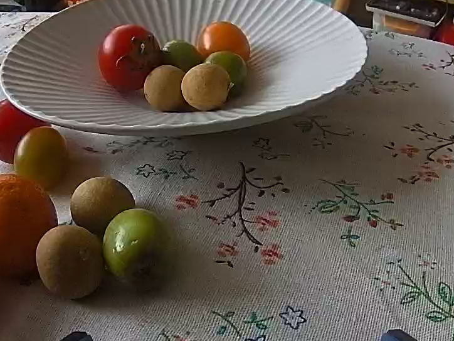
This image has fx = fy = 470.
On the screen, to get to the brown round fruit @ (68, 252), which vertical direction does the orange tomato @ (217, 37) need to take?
Down.
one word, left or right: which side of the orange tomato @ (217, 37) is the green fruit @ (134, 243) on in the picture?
Left.
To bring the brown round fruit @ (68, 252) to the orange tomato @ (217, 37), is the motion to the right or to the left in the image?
Right.
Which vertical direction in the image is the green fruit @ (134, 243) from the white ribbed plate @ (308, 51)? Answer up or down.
Down.
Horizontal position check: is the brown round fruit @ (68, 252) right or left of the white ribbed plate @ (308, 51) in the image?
Left.
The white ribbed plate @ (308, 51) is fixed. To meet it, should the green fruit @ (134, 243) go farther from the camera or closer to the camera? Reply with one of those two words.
Farther.
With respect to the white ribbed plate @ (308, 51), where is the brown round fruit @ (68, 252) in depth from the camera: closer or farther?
Closer.
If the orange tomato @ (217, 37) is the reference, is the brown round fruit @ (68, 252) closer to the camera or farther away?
Closer.
